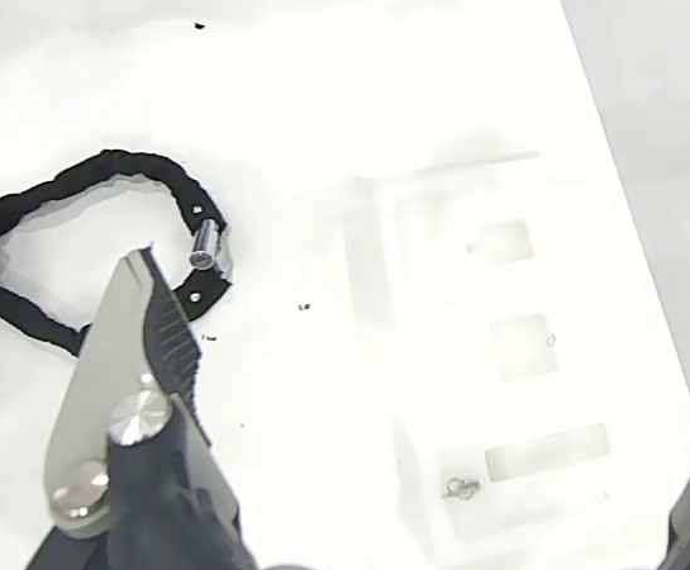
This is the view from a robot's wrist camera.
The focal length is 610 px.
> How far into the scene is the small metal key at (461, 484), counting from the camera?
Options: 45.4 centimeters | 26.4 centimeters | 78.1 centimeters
45.4 centimeters
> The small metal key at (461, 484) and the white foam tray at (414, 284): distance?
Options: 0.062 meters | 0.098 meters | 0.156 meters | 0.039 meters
0.156 meters
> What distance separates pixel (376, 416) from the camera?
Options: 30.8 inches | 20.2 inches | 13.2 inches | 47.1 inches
20.2 inches
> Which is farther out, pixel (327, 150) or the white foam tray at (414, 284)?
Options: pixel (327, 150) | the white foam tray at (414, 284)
pixel (327, 150)
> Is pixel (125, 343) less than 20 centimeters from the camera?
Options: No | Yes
Yes
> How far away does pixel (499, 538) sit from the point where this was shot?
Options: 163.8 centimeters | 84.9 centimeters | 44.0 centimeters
44.0 centimeters
